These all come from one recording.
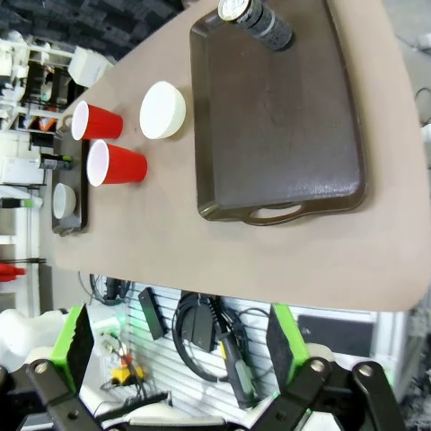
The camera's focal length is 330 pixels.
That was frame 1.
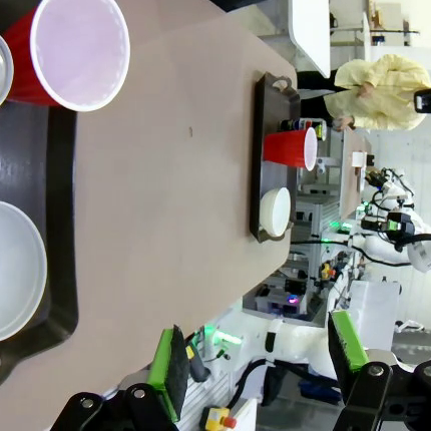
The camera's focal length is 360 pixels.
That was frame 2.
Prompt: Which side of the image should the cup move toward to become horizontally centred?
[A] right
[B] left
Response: [B] left

